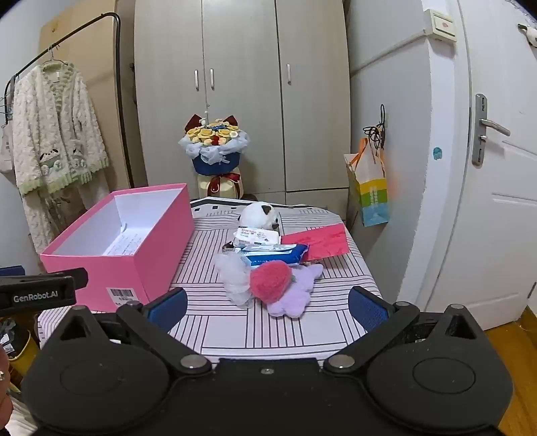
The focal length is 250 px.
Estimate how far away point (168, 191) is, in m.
0.530
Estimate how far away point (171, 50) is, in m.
0.890
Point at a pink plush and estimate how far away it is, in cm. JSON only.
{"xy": [271, 277], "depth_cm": 31.9}
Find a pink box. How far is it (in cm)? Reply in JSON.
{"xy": [129, 242], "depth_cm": 52.0}
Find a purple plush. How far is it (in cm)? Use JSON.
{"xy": [291, 305], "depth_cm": 32.3}
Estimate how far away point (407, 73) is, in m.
0.575
